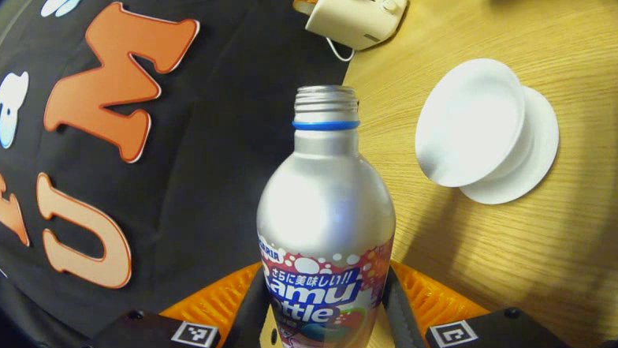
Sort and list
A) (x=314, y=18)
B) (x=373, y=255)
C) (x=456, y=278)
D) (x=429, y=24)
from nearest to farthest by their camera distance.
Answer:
(x=373, y=255)
(x=456, y=278)
(x=429, y=24)
(x=314, y=18)

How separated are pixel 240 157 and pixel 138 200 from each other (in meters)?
0.258

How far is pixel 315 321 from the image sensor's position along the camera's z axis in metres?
0.099

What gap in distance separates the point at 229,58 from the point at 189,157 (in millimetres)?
280

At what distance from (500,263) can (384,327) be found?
127 millimetres

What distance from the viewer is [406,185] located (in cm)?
24.5

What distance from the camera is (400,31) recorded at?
0.366 m

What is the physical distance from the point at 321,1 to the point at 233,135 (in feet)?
1.166

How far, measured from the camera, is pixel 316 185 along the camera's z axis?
0.092 m

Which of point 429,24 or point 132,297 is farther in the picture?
point 132,297

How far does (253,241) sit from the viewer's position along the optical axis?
1.796ft

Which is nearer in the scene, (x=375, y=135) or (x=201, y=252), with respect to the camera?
(x=375, y=135)

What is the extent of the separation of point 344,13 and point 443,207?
0.405 metres

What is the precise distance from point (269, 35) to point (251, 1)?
118 mm

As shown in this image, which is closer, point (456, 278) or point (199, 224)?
point (456, 278)

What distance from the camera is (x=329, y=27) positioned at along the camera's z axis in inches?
17.00

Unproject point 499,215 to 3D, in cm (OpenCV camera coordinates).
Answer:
(12.2, 3.2, 12.8)

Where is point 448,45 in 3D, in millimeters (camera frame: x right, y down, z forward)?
(164, -171, 228)

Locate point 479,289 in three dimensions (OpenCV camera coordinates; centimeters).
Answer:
(10.7, 8.6, 11.8)

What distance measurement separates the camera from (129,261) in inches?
17.24

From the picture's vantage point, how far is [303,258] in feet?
0.295

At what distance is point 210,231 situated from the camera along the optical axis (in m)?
0.513

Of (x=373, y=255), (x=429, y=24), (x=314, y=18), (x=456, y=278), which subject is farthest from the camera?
(x=314, y=18)
